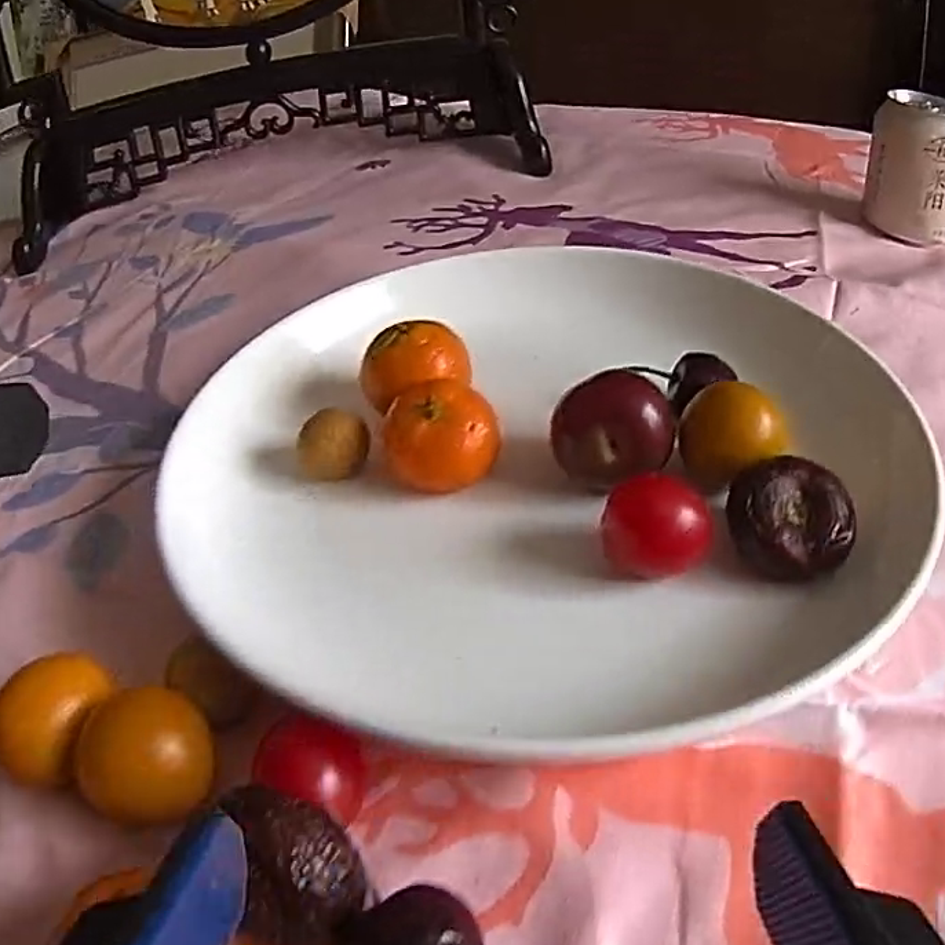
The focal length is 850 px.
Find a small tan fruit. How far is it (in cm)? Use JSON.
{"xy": [335, 444], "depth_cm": 27.6}
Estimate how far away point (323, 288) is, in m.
0.399
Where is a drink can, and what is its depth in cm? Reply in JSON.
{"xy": [920, 168], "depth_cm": 40.5}
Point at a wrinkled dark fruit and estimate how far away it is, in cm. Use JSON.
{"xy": [298, 871], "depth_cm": 16.6}
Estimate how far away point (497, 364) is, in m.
0.333
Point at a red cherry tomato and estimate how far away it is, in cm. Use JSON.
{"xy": [312, 767], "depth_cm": 19.2}
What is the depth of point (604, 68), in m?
1.045
